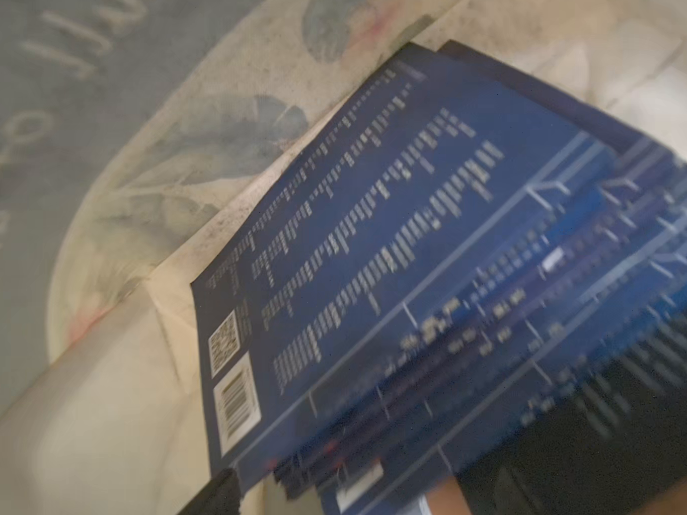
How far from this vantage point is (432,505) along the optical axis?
12.8cm

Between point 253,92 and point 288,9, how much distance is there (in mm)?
32

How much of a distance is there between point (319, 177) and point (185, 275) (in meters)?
0.11

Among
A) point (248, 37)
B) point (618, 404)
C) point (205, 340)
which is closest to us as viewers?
point (618, 404)

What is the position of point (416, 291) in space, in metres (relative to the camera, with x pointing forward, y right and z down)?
(0.119, 0.026, 0.012)

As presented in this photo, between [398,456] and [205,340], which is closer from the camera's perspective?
[398,456]

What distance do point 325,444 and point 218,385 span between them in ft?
0.21

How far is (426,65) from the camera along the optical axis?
6.30 inches

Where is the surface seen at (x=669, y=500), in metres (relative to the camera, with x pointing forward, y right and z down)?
(0.087, 0.095, 0.066)

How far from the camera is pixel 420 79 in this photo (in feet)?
0.52

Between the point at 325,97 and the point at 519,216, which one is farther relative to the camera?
the point at 325,97

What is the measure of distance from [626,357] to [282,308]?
5.42 inches

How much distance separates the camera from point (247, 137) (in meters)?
0.16

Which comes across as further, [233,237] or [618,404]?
[233,237]

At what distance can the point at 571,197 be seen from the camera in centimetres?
9.8

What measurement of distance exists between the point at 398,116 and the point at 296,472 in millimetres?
154

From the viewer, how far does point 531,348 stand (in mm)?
117

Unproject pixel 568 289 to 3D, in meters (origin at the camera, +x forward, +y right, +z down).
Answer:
(0.111, 0.079, 0.011)

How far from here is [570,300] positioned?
0.11 meters

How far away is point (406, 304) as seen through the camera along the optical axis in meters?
0.12

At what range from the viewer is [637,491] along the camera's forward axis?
0.09 metres

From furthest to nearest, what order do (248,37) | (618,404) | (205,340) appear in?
1. (205,340)
2. (248,37)
3. (618,404)

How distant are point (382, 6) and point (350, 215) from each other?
0.273 ft
